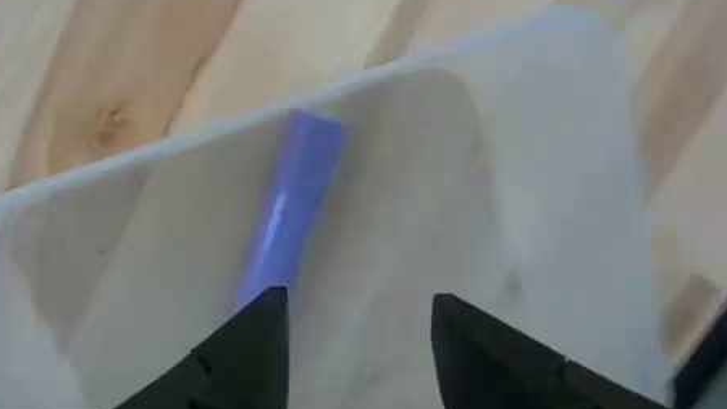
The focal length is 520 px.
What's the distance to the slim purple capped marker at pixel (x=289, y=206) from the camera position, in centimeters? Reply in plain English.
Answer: Relative to the camera, the slim purple capped marker at pixel (x=289, y=206) sits at a depth of 18 centimetres.
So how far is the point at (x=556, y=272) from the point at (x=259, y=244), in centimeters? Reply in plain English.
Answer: Measured point to point, the point at (x=556, y=272) and the point at (x=259, y=244) are 12 centimetres apart.
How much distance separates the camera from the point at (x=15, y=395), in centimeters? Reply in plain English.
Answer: Relative to the camera, the point at (x=15, y=395) sits at a depth of 18 centimetres.
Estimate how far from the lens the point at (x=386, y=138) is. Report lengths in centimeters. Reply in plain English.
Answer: The z-distance from the camera to the point at (x=386, y=138) is 19 centimetres.
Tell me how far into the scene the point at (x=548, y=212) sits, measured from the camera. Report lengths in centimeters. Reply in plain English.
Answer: The photo places the point at (x=548, y=212) at a depth of 21 centimetres.
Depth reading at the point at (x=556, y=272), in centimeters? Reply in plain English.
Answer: From the viewpoint of this photo, the point at (x=556, y=272) is 22 centimetres away.
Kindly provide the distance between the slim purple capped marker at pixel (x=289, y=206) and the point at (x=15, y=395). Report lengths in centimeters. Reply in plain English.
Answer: distance from the slim purple capped marker at pixel (x=289, y=206) to the point at (x=15, y=395) is roughly 12 centimetres
